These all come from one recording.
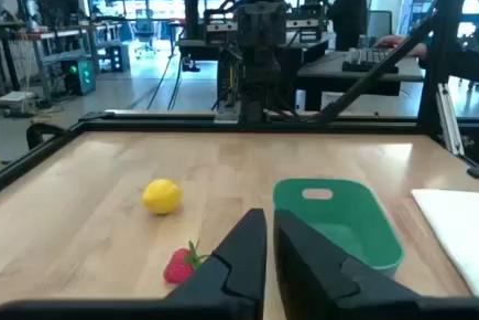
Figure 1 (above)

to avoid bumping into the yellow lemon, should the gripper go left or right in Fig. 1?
right
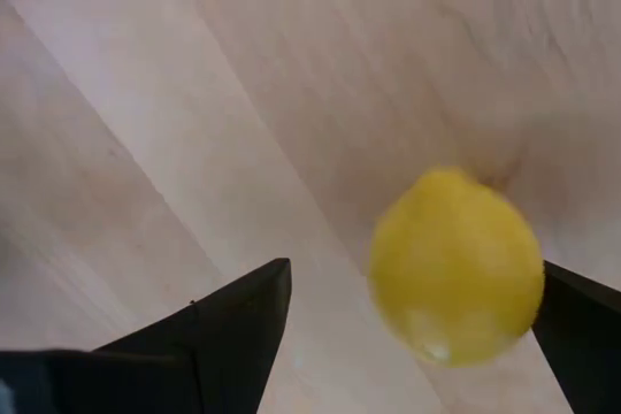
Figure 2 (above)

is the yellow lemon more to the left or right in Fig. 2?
right
